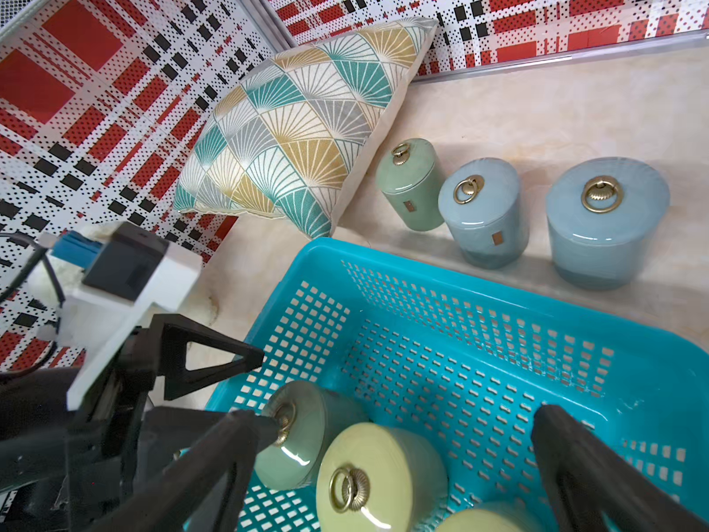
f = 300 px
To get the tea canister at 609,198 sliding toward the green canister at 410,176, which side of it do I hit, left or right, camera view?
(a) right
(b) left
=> a
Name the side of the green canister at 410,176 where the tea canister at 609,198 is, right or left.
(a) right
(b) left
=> a
